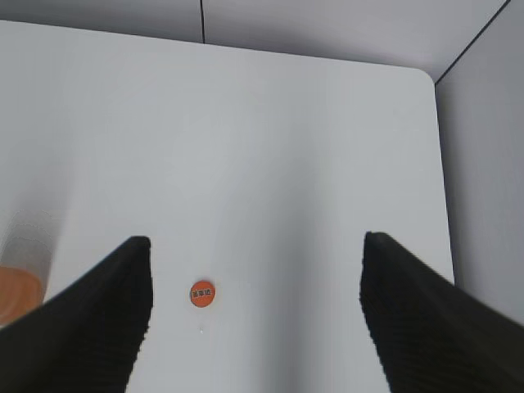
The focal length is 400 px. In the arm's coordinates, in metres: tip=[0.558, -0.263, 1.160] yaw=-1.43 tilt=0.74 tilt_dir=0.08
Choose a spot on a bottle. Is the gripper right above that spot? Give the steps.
Bottle: at (15, 297)
Spot straight below the gripper: (236, 301)
Offset right in the picture ~ -0.234 m
Offset up in the picture ~ 0.006 m
Picture right, in the arm's axes = (cos(yaw), sin(yaw)) = (cos(-1.43), sin(-1.43)) = (0.140, -0.990)
Picture up, in the arm's axes = (-sin(yaw), cos(yaw)) = (0.990, 0.140)
Move = offset right * picture right + offset up * picture up = -0.234 * (0.140, -0.990) + 0.006 * (0.990, 0.140) = (-0.027, 0.233) m
Target = tip + move = (0.558, -0.263) + (-0.027, 0.233) = (0.531, -0.030) m
Length of the move = sqrt((-0.027)**2 + 0.233**2) = 0.235 m
Lined up (within 0.02 m)? 0.235 >= 0.02, so no
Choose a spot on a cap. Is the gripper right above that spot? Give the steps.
Cap: at (202, 293)
Spot straight below the gripper: (236, 301)
Offset right in the picture ~ -0.040 m
Offset up in the picture ~ 0.010 m
Picture right, in the arm's axes = (cos(yaw), sin(yaw)) = (cos(-1.43), sin(-1.43)) = (0.140, -0.990)
Picture up, in the arm's axes = (-sin(yaw), cos(yaw)) = (0.990, 0.140)
Move = offset right * picture right + offset up * picture up = -0.040 * (0.140, -0.990) + 0.010 * (0.990, 0.140) = (0.004, 0.041) m
Target = tip + move = (0.558, -0.263) + (0.004, 0.041) = (0.562, -0.222) m
Length of the move = sqrt(0.004**2 + 0.041**2) = 0.041 m
Lined up (within 0.02 m)? 0.041 >= 0.02, so no
